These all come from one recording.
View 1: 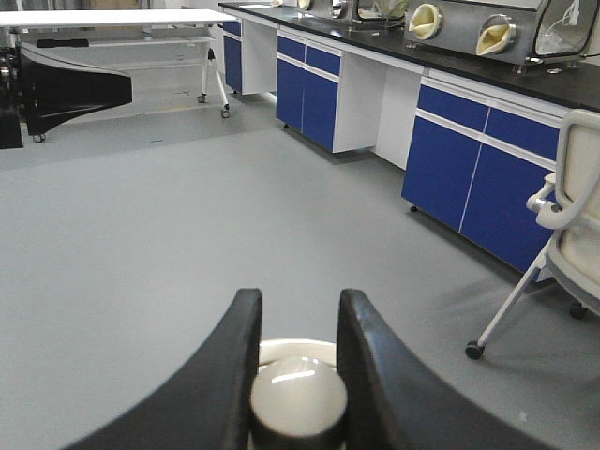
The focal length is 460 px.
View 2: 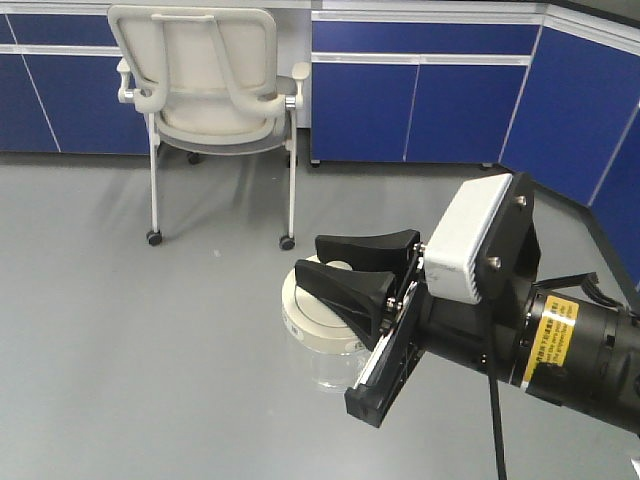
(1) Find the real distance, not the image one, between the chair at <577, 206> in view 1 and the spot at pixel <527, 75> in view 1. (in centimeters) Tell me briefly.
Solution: Straight line: 91 centimeters.
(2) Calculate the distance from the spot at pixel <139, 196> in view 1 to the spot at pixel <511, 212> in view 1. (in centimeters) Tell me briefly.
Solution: 175 centimeters
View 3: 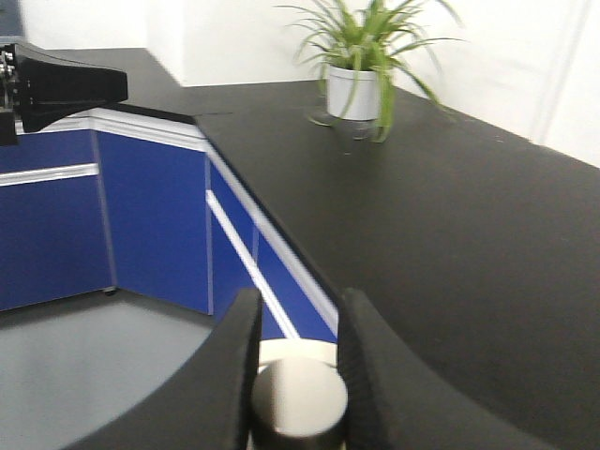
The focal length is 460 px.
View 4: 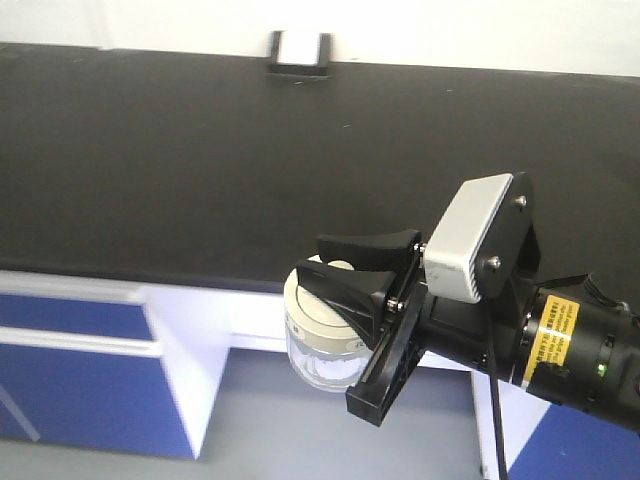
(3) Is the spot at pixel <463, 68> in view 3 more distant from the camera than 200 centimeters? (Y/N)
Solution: N
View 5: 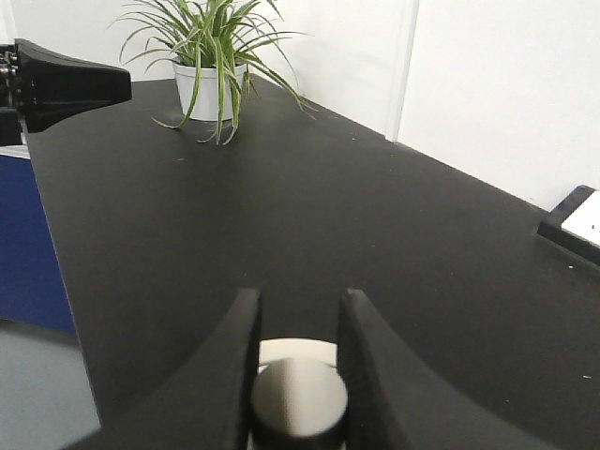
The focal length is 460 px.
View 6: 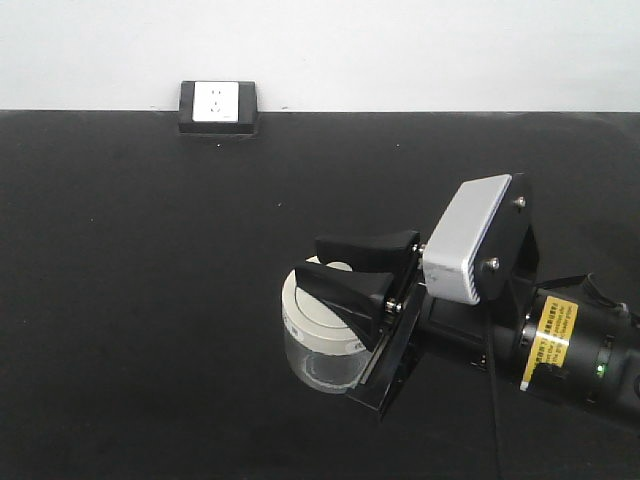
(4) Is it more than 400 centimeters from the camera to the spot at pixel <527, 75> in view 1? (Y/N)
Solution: N
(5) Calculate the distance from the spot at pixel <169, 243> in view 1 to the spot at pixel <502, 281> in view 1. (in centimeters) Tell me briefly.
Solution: roughly 140 centimeters
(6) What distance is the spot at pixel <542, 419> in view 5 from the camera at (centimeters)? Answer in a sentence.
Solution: I'd estimate 43 centimeters.
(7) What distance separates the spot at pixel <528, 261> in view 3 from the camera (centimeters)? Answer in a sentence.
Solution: The depth is 67 centimeters.
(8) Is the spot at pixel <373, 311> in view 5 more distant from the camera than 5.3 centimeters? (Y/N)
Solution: Y
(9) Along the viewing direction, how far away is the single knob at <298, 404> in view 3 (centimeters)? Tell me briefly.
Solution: Maybe 9 centimeters.
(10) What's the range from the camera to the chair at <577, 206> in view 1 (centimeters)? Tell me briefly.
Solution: About 109 centimeters.
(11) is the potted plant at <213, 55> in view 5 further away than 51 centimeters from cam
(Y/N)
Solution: Y
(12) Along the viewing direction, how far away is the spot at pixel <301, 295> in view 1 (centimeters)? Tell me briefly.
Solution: Roughly 174 centimeters from the viewpoint.
